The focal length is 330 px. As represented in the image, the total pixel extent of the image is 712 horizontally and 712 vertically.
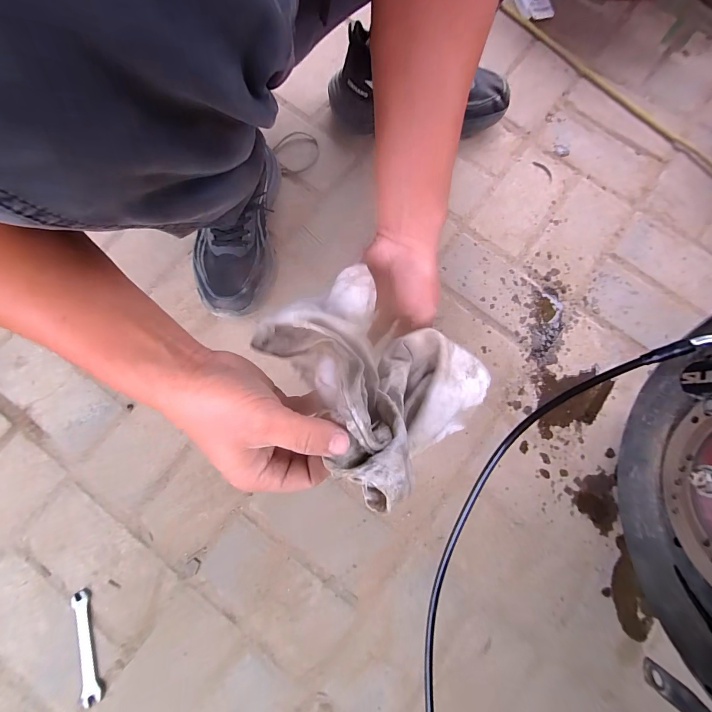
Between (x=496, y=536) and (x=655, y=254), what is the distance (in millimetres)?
466

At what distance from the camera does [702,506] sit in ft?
0.918

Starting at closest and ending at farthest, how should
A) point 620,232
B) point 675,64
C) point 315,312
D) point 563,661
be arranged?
1. point 315,312
2. point 563,661
3. point 620,232
4. point 675,64

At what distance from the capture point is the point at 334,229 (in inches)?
19.79

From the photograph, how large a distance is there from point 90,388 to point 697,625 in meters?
0.699

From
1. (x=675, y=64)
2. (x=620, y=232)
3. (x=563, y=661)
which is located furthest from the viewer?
(x=675, y=64)

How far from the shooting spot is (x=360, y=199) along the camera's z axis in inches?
19.90

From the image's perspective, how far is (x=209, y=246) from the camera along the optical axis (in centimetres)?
43.4

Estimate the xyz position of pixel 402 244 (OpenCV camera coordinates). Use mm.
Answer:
(41, -97, 290)

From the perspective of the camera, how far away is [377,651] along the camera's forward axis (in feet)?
1.288

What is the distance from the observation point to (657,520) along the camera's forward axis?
349 mm

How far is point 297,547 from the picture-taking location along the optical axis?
16.34 inches

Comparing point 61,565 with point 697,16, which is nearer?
point 61,565

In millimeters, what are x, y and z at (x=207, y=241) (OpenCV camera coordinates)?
(-194, -149, 435)

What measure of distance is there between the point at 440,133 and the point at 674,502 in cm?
37.6

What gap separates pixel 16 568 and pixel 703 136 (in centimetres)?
113.2

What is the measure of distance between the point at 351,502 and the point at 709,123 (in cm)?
81.0

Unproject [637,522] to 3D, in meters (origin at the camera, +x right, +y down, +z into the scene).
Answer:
(0.308, 0.183, 0.365)

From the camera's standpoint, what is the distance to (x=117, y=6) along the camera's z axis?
0.300 ft

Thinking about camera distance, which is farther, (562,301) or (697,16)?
(697,16)

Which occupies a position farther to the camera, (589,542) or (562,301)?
(562,301)

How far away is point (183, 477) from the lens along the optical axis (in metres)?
0.426

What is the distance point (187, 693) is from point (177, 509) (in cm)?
19.8
